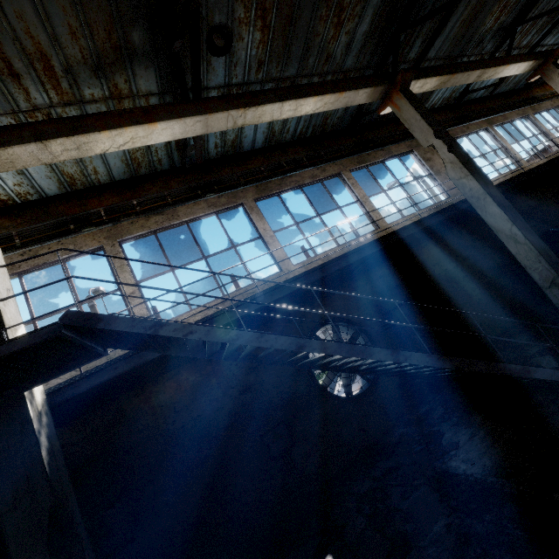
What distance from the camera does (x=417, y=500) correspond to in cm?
430

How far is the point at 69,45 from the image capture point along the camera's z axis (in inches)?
203

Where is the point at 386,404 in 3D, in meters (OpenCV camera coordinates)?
(2.83, 3.31, 7.38)

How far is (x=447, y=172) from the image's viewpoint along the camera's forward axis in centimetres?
750

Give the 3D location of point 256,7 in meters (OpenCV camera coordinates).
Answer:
(-0.51, -5.98, 6.14)

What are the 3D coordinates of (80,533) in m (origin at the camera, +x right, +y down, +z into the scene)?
(-2.26, 2.88, 3.18)

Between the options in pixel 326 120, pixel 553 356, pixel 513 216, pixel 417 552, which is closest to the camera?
pixel 417 552

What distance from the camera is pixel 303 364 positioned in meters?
3.68

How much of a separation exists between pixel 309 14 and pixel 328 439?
10.4 m

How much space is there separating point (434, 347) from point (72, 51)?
10579mm

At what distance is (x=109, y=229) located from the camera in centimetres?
750

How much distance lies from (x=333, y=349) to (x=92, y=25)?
6.99 meters

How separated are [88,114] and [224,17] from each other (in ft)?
11.9

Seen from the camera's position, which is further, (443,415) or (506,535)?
(443,415)

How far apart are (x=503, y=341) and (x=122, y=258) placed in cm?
1036

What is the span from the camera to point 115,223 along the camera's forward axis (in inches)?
296

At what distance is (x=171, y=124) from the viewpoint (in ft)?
18.2

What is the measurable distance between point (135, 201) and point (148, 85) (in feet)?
9.49

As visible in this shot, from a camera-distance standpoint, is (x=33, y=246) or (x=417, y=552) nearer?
(x=417, y=552)

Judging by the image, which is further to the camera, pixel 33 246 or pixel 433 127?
pixel 433 127

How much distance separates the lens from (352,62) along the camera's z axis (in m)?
8.77

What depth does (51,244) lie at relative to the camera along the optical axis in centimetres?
700

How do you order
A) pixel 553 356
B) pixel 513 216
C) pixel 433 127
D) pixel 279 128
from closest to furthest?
pixel 553 356 < pixel 513 216 < pixel 433 127 < pixel 279 128
